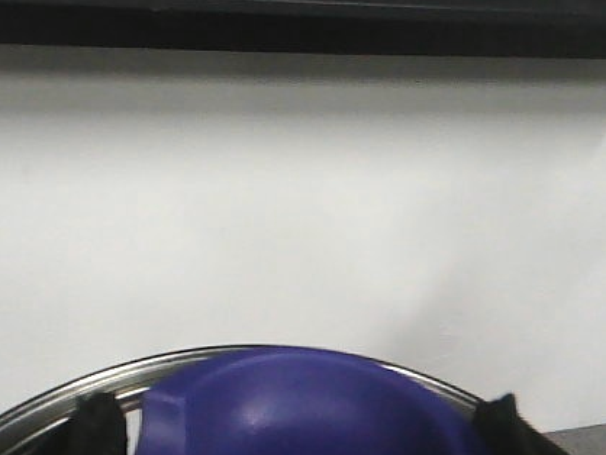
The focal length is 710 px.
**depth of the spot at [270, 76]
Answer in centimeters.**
Roughly 38.2cm from the viewpoint.

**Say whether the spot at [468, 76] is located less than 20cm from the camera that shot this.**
No.

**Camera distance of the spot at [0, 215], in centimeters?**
Close to 36.7cm.

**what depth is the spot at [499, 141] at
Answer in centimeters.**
44.1cm, roughly.

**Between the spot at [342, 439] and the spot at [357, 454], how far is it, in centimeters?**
Looks like 0.3cm.

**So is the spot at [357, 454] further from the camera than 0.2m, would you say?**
No.

